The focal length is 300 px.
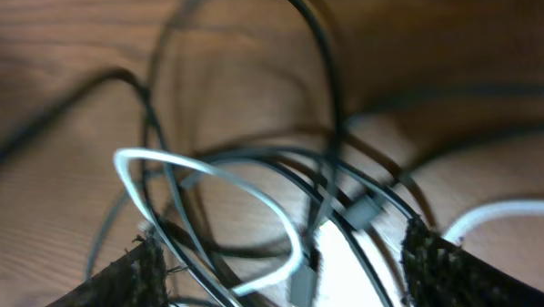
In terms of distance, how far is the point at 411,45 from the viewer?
0.129 meters

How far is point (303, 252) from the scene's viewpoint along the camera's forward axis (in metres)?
0.164

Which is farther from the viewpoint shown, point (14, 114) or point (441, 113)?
point (14, 114)

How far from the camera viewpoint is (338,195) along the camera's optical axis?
0.151 m

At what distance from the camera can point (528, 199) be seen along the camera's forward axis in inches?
4.75

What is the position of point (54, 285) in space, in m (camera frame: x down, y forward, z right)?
(0.117, 0.261, -0.193)

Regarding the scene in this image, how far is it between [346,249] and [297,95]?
84 mm

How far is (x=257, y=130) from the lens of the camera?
16.3cm

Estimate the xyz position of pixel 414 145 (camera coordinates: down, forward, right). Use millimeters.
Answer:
(-4, 134, 65)

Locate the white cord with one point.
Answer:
(213, 170)

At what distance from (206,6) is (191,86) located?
45 millimetres

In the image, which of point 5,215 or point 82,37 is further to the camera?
point 5,215

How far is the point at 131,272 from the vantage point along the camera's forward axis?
0.255ft

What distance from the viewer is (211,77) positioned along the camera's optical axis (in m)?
0.170

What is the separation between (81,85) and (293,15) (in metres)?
0.163

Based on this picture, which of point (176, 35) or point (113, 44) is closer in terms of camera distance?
point (176, 35)

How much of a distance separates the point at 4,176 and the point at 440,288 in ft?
1.132

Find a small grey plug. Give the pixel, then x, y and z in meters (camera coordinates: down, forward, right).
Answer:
[303,280], at (0.071, 0.166, 0.018)

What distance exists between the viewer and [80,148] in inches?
8.75
